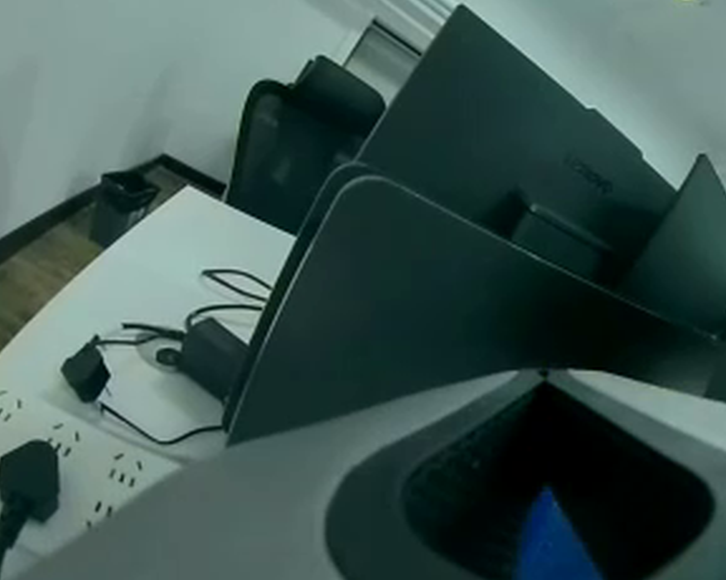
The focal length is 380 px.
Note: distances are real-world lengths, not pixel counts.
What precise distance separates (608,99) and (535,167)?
3.51 meters

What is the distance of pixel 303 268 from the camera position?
0.713ft

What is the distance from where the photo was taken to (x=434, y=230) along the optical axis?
0.22 meters

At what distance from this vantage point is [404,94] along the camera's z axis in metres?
0.36

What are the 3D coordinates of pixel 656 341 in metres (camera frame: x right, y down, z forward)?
(0.274, 0.068, 0.305)

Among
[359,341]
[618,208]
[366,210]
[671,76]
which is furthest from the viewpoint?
[671,76]

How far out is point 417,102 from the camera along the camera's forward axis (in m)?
0.36

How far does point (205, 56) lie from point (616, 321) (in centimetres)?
312.2

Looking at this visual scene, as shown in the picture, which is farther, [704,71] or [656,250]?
[704,71]

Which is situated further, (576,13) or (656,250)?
(576,13)

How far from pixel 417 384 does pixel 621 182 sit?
0.41m

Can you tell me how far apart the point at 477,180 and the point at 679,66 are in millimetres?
3942

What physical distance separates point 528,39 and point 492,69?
3.04 meters

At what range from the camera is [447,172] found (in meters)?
0.41

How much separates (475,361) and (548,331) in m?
0.06

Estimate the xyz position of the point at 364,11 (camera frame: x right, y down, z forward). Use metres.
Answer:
(-0.155, -2.050, 2.508)

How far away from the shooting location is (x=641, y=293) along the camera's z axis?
16.23 inches

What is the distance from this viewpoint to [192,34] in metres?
1.93

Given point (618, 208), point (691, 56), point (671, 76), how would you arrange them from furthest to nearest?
1. point (671, 76)
2. point (691, 56)
3. point (618, 208)

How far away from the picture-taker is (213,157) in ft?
9.79

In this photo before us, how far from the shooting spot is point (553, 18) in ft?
7.91

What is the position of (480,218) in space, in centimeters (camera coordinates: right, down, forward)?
(13.5, -8.3, 43.8)

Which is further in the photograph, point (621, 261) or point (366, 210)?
point (621, 261)
